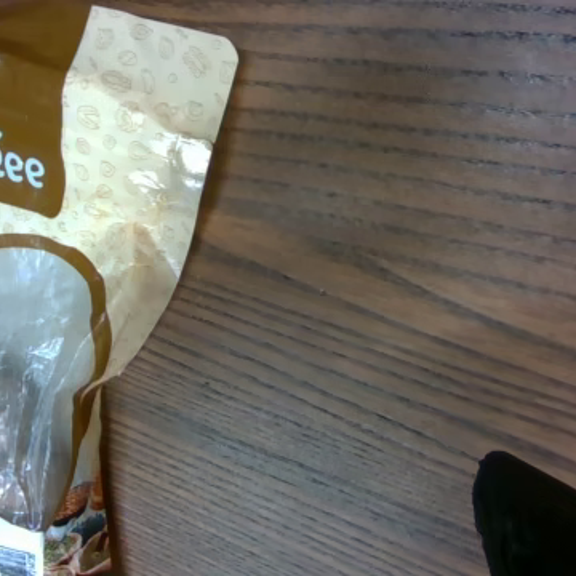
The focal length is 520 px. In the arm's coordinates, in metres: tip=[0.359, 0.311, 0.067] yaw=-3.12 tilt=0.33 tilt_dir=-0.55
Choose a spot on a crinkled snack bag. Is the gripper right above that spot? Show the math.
Crinkled snack bag: at (12, 119)
Where the gripper would land: (291, 342)
Gap right in the picture ≈ -0.083 m
Gap up in the picture ≈ 0.067 m
Picture right, in the arm's axes = (cos(yaw), sin(yaw)) = (cos(-3.12), sin(-3.12)) = (-1.000, -0.022)
Picture up, in the arm's axes = (-sin(yaw), cos(yaw)) = (0.022, -1.000)
Move = gap right * picture right + gap up * picture up = -0.083 * (-1.000, -0.022) + 0.067 * (0.022, -1.000) = (0.084, -0.065) m
New position = tip + move = (0.359, 0.311) + (0.084, -0.065) = (0.443, 0.246) m
Distance to move = sqrt(0.084^2 + (-0.065)^2) = 0.106 m
Lined up (within 0.02 m)? 0.106 >= 0.02, so no
